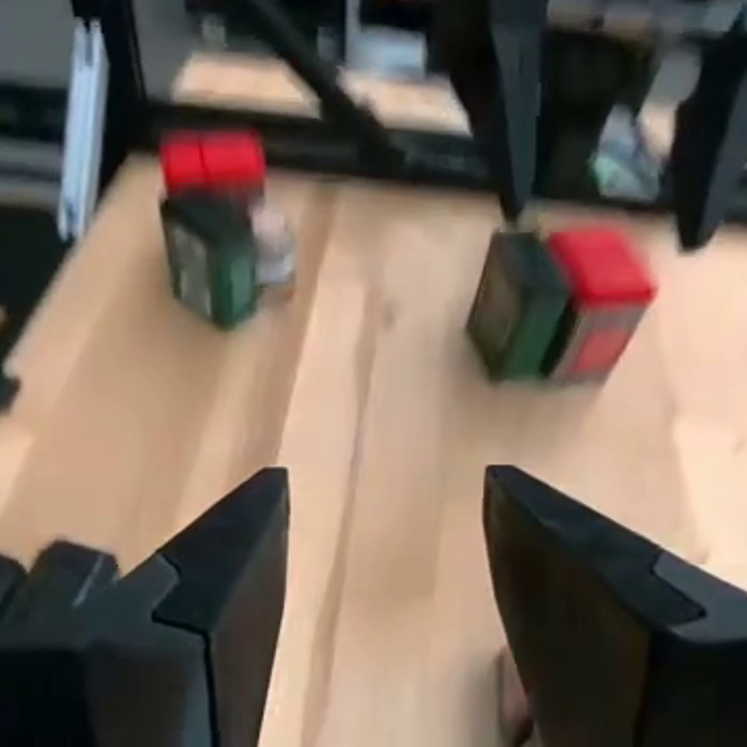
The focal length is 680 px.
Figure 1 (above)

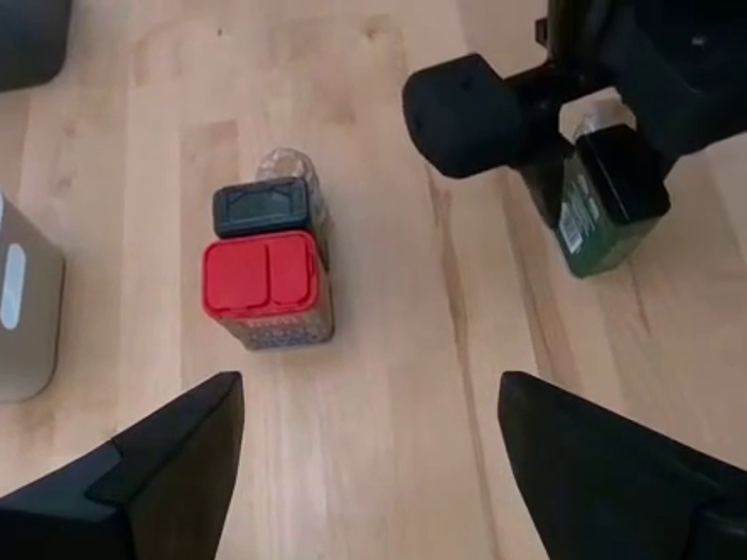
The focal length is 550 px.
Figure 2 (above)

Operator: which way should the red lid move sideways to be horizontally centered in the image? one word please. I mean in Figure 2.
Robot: right
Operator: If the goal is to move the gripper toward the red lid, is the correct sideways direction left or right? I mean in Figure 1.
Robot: right
